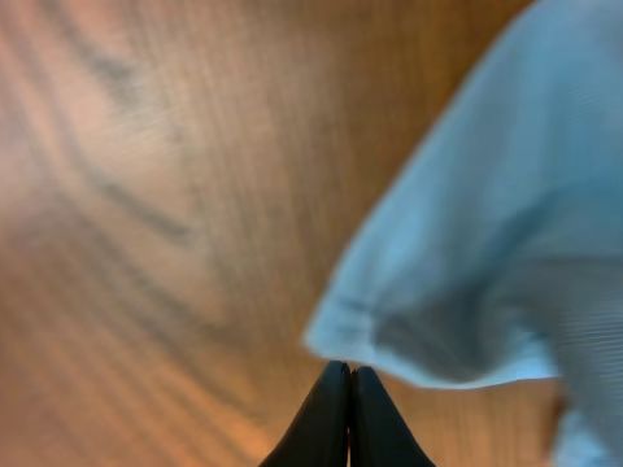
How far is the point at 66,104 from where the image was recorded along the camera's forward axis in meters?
0.101

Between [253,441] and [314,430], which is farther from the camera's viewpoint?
[253,441]

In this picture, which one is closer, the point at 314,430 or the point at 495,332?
the point at 314,430

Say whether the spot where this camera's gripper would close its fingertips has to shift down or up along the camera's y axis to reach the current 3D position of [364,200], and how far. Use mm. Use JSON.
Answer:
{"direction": "up", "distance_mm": 42}

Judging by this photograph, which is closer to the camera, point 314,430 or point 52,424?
point 314,430

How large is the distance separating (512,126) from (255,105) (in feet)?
0.177

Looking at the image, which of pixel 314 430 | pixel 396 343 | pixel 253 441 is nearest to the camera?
pixel 314 430

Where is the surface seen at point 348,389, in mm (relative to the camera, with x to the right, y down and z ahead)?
(7, 30, 80)

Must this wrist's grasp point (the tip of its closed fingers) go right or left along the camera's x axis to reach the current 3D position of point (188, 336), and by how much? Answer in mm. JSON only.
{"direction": "left", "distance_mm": 42}

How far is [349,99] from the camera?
0.088m

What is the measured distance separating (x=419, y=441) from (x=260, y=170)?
0.297ft

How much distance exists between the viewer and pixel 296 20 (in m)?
0.084

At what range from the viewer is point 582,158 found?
81 mm

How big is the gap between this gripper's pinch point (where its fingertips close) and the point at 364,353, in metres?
0.017

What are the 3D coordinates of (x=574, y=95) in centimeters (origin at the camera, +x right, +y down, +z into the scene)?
(5.1, -2.7, 7.7)

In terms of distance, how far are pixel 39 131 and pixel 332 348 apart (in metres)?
0.089

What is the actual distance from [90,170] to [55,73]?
0.073ft

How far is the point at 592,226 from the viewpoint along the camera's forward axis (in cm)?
8.3

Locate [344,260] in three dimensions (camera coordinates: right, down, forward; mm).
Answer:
(8, 7, 103)

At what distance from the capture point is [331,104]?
8.9 centimetres

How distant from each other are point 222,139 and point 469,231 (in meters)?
0.059

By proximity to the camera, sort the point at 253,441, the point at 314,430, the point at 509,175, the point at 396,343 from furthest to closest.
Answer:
1. the point at 253,441
2. the point at 396,343
3. the point at 509,175
4. the point at 314,430

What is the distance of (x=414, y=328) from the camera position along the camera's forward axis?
103mm

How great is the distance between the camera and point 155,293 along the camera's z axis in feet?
0.388

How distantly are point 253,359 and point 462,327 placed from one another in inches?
2.30

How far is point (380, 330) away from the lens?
106 millimetres

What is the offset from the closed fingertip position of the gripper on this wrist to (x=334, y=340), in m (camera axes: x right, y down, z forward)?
(-0.002, -0.006, 0.017)
